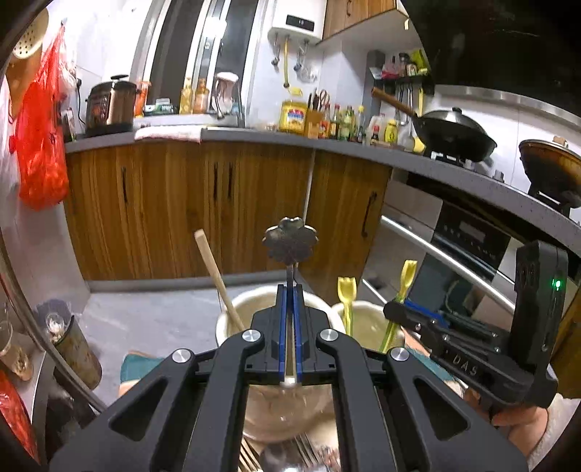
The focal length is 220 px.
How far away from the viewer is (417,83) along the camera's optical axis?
2.774 ft

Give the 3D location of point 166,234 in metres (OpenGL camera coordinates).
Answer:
(-0.542, 0.018, -0.897)

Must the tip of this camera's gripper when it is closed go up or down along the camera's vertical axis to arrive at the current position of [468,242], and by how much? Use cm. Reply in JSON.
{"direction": "up", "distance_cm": 2.6}

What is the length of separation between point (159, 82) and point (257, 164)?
1067 mm

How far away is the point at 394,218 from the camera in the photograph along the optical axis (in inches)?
22.90

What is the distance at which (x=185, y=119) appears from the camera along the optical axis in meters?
1.153

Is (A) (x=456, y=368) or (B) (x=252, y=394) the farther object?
(B) (x=252, y=394)

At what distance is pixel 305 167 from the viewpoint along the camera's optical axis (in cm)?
100.8

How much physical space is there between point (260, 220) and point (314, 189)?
290mm

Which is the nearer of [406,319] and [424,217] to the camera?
[406,319]

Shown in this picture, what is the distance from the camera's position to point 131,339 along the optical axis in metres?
0.718

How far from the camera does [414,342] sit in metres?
0.307

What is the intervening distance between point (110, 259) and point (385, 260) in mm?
1170

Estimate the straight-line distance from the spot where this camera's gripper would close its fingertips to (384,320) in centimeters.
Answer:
13.3

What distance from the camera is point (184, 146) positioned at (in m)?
0.770

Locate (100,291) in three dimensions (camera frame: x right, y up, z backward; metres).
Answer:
(-1.019, -0.288, -0.872)

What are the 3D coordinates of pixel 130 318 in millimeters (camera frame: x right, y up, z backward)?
(-742, -377, -815)

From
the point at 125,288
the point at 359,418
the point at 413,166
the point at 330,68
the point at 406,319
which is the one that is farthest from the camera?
the point at 330,68

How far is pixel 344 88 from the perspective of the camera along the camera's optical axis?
1.162m

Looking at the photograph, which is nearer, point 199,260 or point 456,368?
point 456,368

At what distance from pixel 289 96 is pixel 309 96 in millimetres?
137

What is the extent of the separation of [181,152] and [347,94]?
1071 mm

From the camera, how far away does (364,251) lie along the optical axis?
2.338 ft

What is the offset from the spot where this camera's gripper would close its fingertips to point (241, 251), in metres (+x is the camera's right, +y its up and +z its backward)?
(-0.228, -0.029, -0.950)

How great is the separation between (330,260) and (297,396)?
824 mm

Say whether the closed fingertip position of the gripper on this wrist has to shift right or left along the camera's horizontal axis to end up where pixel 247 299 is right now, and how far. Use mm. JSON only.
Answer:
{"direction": "left", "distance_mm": 29}

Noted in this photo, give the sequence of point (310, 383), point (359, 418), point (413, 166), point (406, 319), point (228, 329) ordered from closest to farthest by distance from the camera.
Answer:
point (359, 418), point (310, 383), point (228, 329), point (406, 319), point (413, 166)
